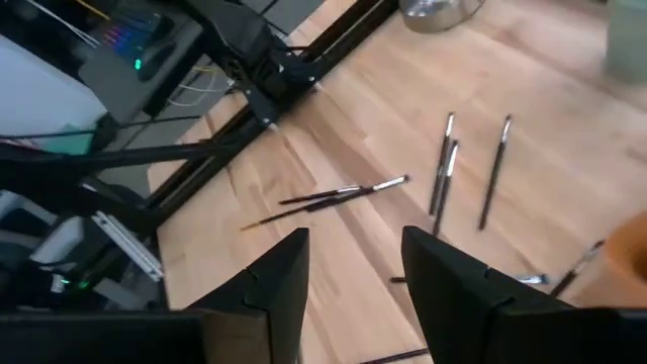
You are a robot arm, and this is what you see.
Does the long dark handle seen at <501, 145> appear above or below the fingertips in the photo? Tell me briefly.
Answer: The long dark handle seen at <501, 145> appears above the fingertips in the photo.
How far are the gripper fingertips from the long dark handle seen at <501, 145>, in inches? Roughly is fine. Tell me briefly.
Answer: The long dark handle seen at <501, 145> is located 13 in from the end effector's fingertips.
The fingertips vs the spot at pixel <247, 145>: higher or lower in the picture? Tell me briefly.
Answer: The fingertips are lower in the picture.
